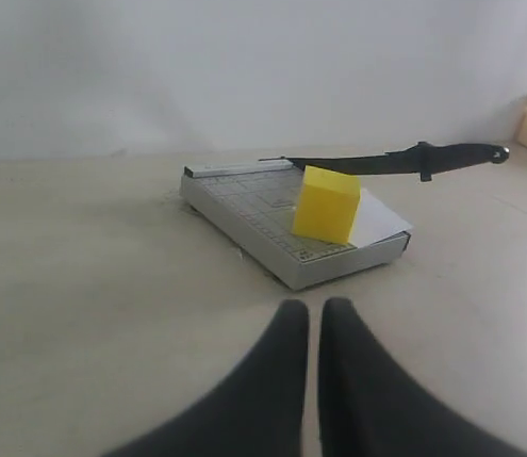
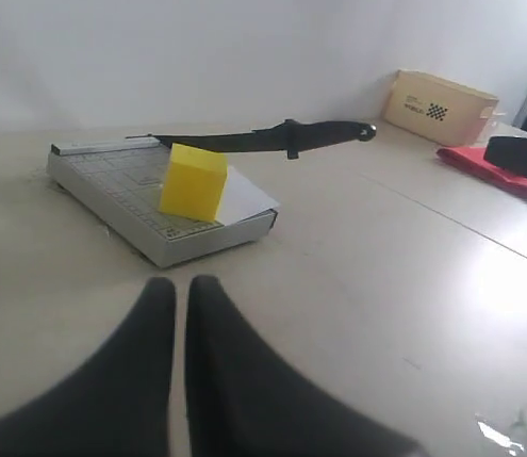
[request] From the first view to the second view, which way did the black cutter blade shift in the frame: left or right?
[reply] left
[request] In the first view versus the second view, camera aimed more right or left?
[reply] left
